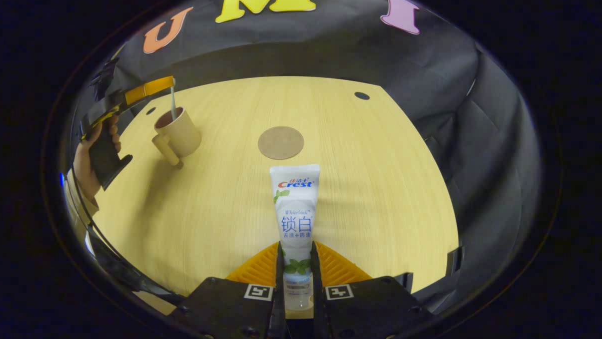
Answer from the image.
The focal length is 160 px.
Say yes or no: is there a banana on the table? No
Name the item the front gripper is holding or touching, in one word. toothpaste
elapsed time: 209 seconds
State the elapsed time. 209 seconds
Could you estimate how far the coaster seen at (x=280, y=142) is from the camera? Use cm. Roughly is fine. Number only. 31
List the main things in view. toothpaste tube, cup, round coaster, table, colored letters, grippers
